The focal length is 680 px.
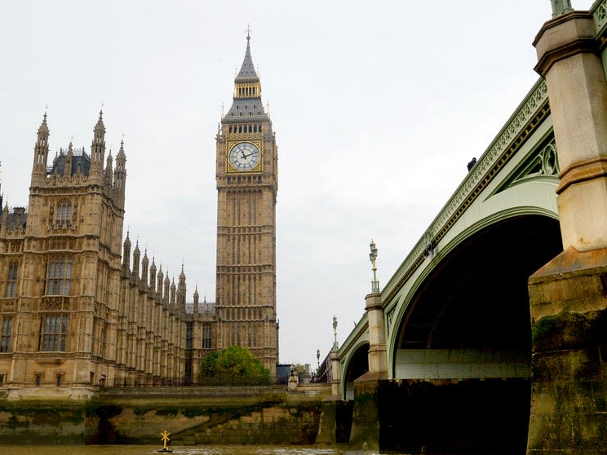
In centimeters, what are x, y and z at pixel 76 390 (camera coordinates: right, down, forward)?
(-1770, 1271, 5256)

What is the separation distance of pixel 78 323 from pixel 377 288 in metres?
28.8

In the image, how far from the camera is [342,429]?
5050 centimetres

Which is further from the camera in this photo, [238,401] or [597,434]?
[238,401]

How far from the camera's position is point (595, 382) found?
981 centimetres

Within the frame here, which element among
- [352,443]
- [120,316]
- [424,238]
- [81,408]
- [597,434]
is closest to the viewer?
[597,434]

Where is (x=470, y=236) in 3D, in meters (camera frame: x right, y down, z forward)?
(4.88, 0.24, 20.26)

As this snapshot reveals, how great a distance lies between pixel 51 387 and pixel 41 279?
30.1 ft

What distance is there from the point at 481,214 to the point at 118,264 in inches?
1954

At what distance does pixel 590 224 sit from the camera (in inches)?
417

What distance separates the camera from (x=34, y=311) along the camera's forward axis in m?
55.6

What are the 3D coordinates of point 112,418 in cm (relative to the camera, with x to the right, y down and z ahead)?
(-1486, 1481, 5261)

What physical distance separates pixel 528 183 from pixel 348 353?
33.2 metres

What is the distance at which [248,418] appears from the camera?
5157cm

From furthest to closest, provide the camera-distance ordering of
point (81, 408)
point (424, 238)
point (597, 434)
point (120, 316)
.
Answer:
point (120, 316) > point (81, 408) > point (424, 238) > point (597, 434)

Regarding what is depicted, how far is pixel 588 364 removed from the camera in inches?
393

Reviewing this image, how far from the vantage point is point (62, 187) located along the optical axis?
190 ft

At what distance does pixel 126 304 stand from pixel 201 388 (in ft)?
53.2

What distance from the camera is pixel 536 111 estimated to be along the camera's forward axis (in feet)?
45.6

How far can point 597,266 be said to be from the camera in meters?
10.1

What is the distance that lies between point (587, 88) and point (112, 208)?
5532 centimetres

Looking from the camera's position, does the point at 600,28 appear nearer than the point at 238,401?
Yes

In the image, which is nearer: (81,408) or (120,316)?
(81,408)
